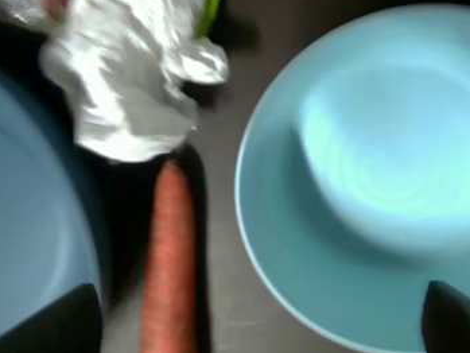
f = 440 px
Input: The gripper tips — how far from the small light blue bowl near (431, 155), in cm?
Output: 12.3 cm
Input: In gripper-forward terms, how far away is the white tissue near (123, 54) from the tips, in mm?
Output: 95 mm
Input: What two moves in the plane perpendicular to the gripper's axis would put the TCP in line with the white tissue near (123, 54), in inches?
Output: left 1.9 in; up 1.5 in
